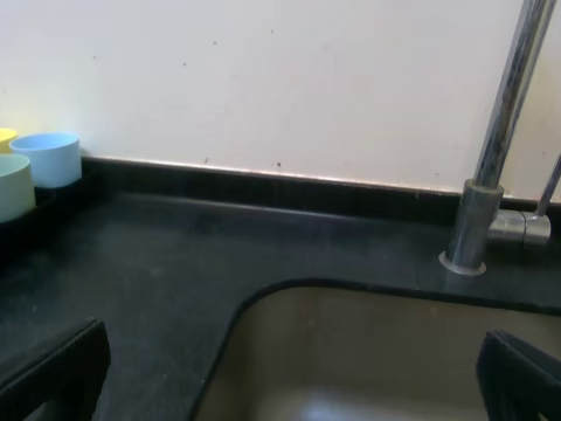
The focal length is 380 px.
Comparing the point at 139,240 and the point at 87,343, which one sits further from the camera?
the point at 139,240

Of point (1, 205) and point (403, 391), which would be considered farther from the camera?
point (1, 205)

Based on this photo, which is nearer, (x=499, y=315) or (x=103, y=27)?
(x=499, y=315)

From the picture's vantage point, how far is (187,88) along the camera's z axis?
1.646 feet

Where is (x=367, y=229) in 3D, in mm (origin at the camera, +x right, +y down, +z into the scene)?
(108, 24, 470)

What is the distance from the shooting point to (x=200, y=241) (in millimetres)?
437

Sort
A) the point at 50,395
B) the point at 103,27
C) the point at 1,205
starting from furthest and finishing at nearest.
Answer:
the point at 103,27, the point at 1,205, the point at 50,395

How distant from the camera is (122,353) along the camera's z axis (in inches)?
11.39

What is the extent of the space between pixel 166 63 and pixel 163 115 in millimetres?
66

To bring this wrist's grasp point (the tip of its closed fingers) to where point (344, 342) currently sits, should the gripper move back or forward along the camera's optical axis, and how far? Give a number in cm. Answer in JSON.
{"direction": "forward", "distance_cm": 22.0}

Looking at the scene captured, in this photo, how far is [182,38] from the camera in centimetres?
47.8

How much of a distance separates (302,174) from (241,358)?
0.280 metres

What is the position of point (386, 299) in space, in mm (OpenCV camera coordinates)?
(100, 85, 357)

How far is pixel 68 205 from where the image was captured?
0.474m

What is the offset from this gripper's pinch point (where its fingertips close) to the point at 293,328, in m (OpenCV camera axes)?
(0.007, 0.069, 0.227)

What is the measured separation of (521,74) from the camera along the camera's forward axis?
0.322m

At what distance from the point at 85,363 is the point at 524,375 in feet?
0.313

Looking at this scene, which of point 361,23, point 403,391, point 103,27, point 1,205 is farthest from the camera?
point 103,27

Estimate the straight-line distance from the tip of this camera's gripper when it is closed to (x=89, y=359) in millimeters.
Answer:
50

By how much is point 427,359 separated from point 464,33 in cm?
34.9

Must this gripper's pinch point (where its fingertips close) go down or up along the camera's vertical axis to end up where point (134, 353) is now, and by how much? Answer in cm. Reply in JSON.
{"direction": "down", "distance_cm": 7.6}

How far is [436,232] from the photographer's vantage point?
467 mm

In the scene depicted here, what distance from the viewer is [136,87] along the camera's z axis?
0.513m

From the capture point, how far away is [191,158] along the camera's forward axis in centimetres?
53.8

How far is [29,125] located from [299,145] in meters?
0.390

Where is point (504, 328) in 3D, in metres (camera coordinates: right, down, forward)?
(0.207, 0.109, 0.342)

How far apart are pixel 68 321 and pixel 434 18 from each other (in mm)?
471
